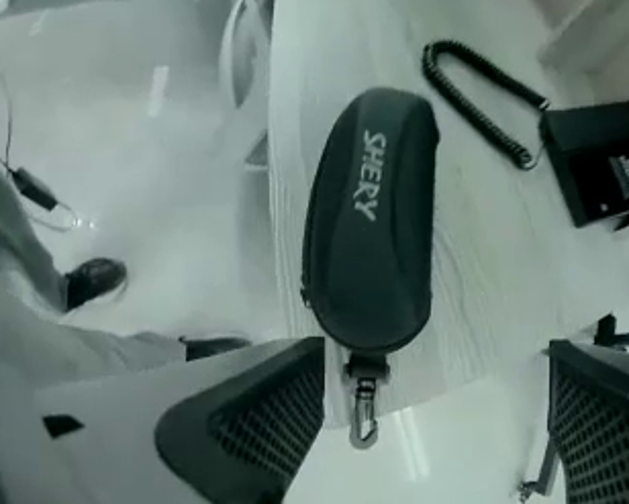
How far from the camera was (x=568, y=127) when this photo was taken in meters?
0.203

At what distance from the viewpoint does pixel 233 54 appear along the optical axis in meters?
0.562

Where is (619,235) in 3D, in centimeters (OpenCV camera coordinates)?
(30.0, -0.3, 21.1)

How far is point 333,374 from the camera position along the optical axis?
18.6 centimetres

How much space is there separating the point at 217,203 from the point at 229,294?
267mm

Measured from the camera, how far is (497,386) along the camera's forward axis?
0.871 m

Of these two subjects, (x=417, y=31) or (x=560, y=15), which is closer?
(x=417, y=31)

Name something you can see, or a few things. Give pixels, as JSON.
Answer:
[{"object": "case", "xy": [372, 209]}]

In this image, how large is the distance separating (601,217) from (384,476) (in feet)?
3.092

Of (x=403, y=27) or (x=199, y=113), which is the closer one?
(x=403, y=27)

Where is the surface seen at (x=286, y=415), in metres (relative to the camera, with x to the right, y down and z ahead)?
(-0.010, 0.045, 0.087)

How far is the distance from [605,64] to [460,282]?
412mm

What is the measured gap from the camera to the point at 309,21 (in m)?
0.247

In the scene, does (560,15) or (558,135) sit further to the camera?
(560,15)

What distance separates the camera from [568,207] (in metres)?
0.213

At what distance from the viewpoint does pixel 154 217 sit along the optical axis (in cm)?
93.7

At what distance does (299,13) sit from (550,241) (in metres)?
0.315

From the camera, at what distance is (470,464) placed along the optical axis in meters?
0.825
